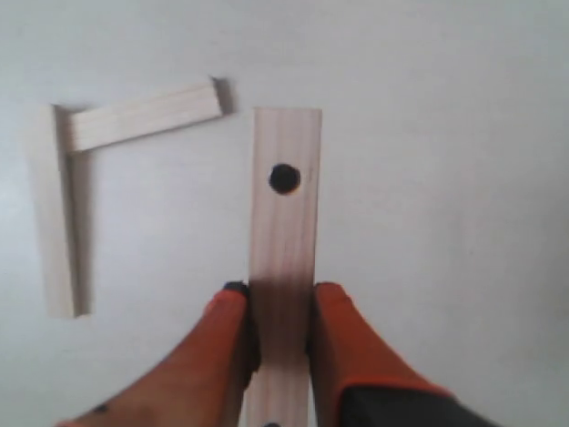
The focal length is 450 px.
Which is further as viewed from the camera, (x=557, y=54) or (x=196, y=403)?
(x=557, y=54)

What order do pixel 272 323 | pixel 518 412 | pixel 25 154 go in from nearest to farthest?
1. pixel 272 323
2. pixel 518 412
3. pixel 25 154

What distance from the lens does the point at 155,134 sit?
0.728 feet

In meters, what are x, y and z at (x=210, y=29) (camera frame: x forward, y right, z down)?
(0.210, -0.035, -0.087)

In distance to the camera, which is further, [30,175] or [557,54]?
[30,175]

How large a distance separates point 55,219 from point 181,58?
0.336 feet

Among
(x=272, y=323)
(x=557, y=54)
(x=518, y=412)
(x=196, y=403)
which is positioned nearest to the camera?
(x=196, y=403)

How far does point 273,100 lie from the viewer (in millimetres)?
208

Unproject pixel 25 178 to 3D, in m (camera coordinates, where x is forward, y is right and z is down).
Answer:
(0.238, -0.136, -0.018)

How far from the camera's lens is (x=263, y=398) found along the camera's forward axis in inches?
2.69

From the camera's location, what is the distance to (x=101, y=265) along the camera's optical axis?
0.236 m

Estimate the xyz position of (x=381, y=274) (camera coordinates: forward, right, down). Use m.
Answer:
(0.208, 0.045, 0.028)

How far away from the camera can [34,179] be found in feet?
0.742

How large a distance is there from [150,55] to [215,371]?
0.184 metres

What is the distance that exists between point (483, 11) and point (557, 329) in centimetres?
13.8

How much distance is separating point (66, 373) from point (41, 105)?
0.141 metres

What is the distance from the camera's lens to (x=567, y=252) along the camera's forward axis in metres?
0.191

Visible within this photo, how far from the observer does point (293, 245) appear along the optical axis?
0.104m

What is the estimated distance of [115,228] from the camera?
0.232m

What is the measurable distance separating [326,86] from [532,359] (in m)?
0.150

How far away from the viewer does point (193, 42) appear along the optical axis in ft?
0.698

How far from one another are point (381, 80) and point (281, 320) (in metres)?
0.134

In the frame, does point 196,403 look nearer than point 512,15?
Yes
